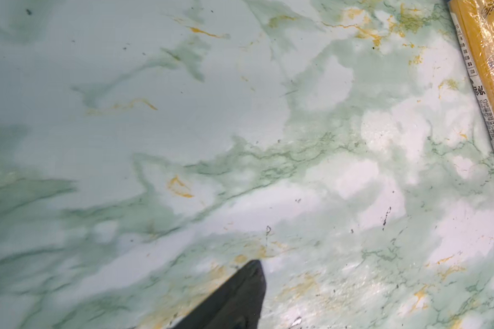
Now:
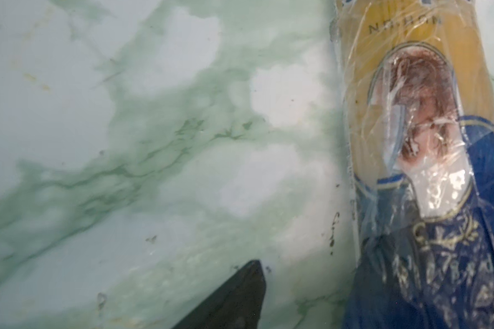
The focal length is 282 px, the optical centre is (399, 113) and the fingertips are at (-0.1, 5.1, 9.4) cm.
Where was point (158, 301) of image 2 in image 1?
[296, 237]
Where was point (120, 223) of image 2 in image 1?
[283, 187]
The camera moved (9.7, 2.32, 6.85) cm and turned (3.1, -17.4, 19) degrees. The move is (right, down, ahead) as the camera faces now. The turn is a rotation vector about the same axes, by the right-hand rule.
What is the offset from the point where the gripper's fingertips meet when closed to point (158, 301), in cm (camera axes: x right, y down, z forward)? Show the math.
Same point in image 1: (296, 237)
Lens distortion: small
With the camera's turn undone = (296, 237) rotated by (-3.1, 17.4, -19) degrees = (430, 263)
Parallax in x = 430 - 158 = 272 px
Pixels from centre = 430 - 399 = 31 px
Depth = (focal length · move right - pixels from centre · move ahead) / parallax = (282 · 9.7 - 31 · 6.85) / 272 = (2735.4 - 212.35) / 272 = 2523.05 / 272 = 9.3 cm
Right of the camera ≈ -8.0 cm
Down from the camera ≈ 5.8 cm
From the fingertips = (right, down, depth) - fingertips = (-8.0, 5.8, 9.3) - (-0.1, 5.1, 9.4) = (-7.9, 0.7, -0.1) cm
Would the fingertips close on that exact spot? no
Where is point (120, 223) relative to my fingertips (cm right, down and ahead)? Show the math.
Same point in image 1: (283, 187)
Lens distortion: small
With the camera's turn undone = (283, 187) rotated by (-3.1, 17.4, -19) degrees = (403, 217)
Parallax in x = 403 - 120 = 283 px
Pixels from centre = 403 - 399 = 4 px
Depth = (focal length · move right - pixels from centre · move ahead) / parallax = (282 · 9.7 - 4 · 6.85) / 283 = (2735.4 - 27.4) / 283 = 2708 / 283 = 9.6 cm
Right of the camera ≈ -9.6 cm
Down from the camera ≈ 3.5 cm
From the fingertips = (right, down, depth) - fingertips = (-9.6, 3.5, 9.6) - (-0.1, 5.1, 9.4) = (-9.5, -1.6, 0.2) cm
Would the fingertips close on that exact spot? no
